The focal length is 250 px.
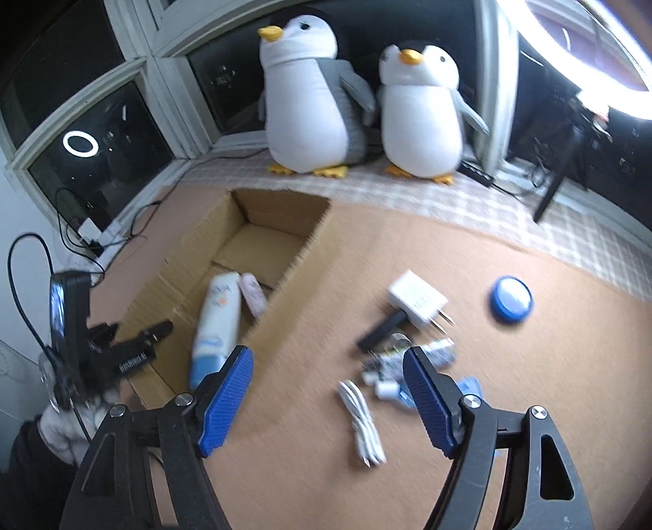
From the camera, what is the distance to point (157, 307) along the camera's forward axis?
0.842 feet

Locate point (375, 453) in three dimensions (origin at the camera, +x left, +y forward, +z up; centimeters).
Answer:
(-3.7, 15.7, -12.9)

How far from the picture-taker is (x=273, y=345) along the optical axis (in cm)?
21.6

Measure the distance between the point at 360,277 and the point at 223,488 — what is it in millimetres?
259

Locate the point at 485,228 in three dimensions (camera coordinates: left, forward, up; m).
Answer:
(-0.199, 0.268, 0.069)

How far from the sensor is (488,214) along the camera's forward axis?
0.921ft

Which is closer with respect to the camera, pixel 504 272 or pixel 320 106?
pixel 504 272

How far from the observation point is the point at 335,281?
26.6cm

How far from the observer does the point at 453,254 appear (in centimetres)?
25.5

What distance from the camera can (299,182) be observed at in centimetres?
39.0

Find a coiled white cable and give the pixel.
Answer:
(362, 424)

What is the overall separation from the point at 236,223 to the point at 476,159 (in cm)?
40.0

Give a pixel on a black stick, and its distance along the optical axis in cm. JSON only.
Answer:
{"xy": [381, 328], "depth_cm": 21.4}

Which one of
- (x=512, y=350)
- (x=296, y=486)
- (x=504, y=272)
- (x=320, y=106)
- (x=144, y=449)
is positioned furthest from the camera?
(x=320, y=106)

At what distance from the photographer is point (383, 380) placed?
0.639 feet

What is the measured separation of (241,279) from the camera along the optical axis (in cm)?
26.3

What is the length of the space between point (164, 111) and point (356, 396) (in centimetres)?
75.3

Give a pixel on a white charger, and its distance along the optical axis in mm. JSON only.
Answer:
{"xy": [419, 304], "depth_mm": 209}

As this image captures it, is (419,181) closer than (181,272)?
No

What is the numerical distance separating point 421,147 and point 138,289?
48.1 cm
